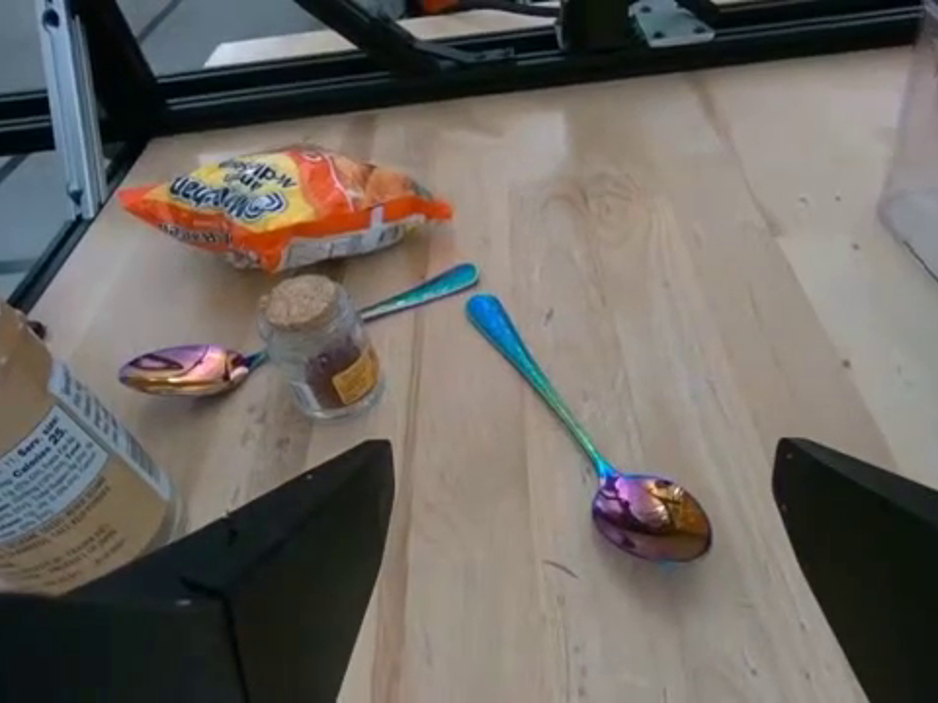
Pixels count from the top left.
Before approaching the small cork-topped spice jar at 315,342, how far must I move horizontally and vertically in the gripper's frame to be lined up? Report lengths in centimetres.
9.2 cm to the left and 2.8 cm down
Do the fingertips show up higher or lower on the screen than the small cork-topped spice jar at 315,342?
lower
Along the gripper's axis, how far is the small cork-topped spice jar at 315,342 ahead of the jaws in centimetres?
13.9 cm
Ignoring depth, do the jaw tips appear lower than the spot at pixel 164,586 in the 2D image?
no
